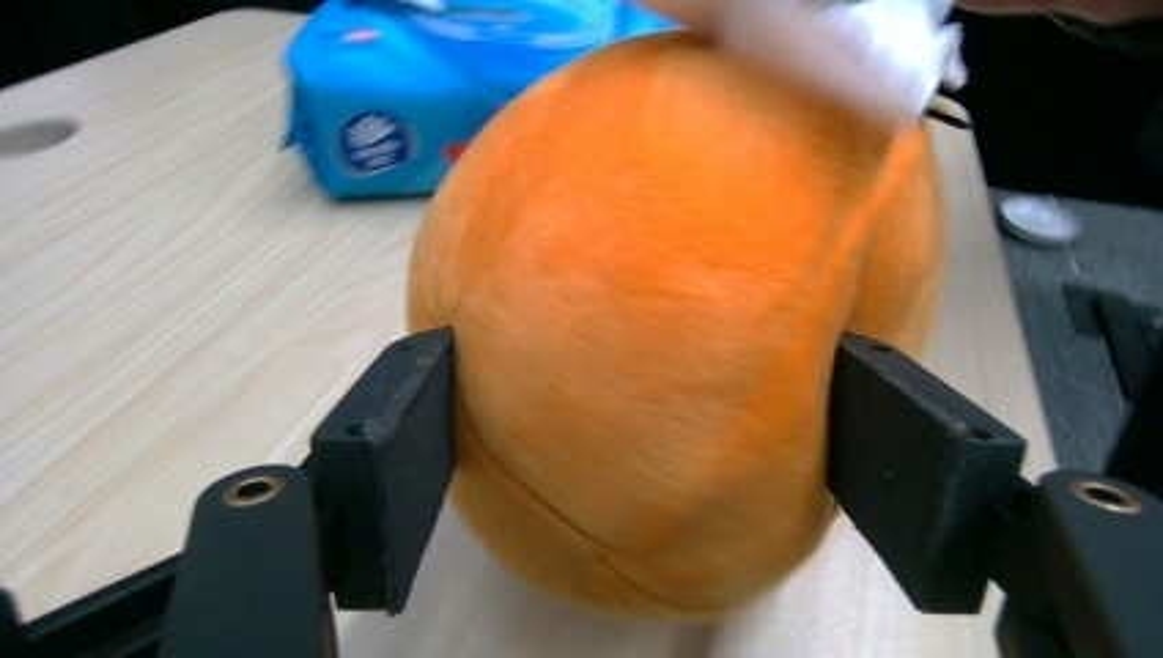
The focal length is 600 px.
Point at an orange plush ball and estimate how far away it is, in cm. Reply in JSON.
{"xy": [673, 316], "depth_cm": 8.2}
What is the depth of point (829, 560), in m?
0.157
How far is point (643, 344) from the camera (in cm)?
7.8
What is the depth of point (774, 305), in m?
0.093
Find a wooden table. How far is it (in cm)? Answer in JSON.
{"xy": [152, 316], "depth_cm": 22.8}
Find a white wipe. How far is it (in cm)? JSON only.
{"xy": [848, 47], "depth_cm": 10.2}
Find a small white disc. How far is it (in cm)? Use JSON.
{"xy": [1038, 215], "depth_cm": 130.1}
